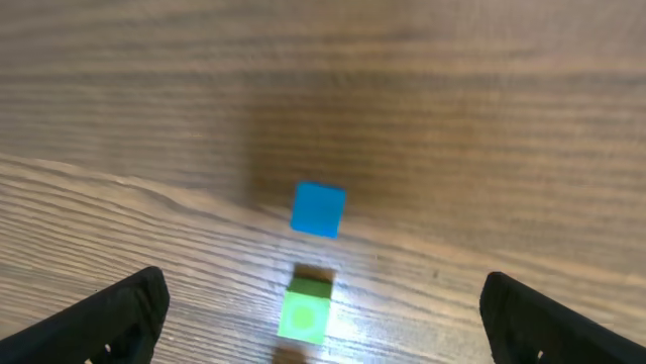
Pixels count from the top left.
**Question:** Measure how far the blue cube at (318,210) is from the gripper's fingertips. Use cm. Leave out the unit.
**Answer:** 8.7

